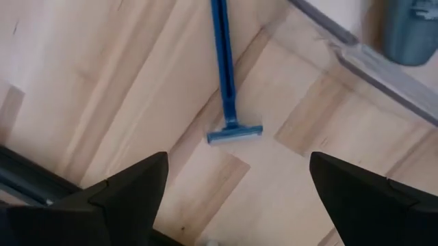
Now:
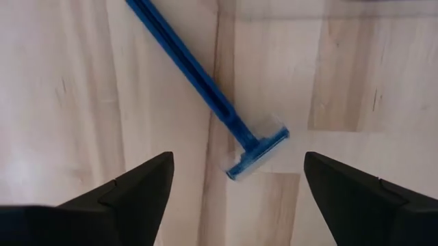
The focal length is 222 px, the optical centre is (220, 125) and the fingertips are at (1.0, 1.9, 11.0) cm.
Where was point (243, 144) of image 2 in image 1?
[226, 122]
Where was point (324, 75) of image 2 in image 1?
[302, 108]
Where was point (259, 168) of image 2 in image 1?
[227, 145]
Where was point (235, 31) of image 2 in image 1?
[265, 45]
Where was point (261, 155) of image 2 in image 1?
[234, 135]
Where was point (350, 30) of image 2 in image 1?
[333, 89]
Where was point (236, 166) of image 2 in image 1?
[215, 133]
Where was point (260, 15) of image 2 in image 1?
[287, 46]
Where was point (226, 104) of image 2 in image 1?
[233, 88]
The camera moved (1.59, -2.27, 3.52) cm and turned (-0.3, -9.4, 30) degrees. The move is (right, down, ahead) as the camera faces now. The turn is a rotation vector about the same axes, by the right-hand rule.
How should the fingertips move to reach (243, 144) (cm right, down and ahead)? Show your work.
In image 1: (226, 122)
Lens distortion: small
Corrected for the turn = (226, 122) rotated by (0.3, 9.4, -30) degrees = (259, 109)
Disparity in y = 109 − 144 = -35 px
Pixels from centre = 109 − 125 = -16 px
Depth = (focal length × move down − pixels from centre × move ahead) / disparity = (222 × (-2.27) − (-16) × 3.52) / (-35) = (-503.94 − (-56.32)) / (-35) = -447.62 / (-35) = 12.8 cm
Right of the camera = (x − centre x) × depth / focal length = (243 − 220) × 12.8 / 222 = 1.3 cm
Down from the camera = (y − centre y) × depth / focal length = (144 − 125) × 12.8 / 222 = 1.1 cm
From the fingertips = (right, down, depth) − fingertips = (1.3, 1.1, 12.8) − (1.0, 1.9, 11.0) = (0.3, -0.8, 1.8) cm
Would closing now pinch that exact spot? no
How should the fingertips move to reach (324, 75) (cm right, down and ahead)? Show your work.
In image 1: (302, 108)
Lens distortion: small
Corrected for the turn = (302, 108) rotated by (0.3, 9.4, -30) degrees = (323, 54)
Disparity in y = 54 − 75 = -21 px
Pixels from centre = 54 − 125 = -71 px
Depth = (focal length × move down − pixels from centre × move ahead) / disparity = (222 × (-2.27) − (-71) × 3.52) / (-21) = (-503.94 − (-249.92)) / (-21) = -254.02 / (-21) = 12.1 cm
Right of the camera = (x − centre x) × depth / focal length = (324 − 220) × 12.1 / 222 = 5.7 cm
Down from the camera = (y − centre y) × depth / focal length = (75 − 125) × 12.1 / 222 = -2.7 cm
From the fingertips = (right, down, depth) − fingertips = (5.7, -2.7, 12.1) − (1.0, 1.9, 11.0) = (4.7, -4.6, 1.1) cm
Would closing now pinch that exact spot? no
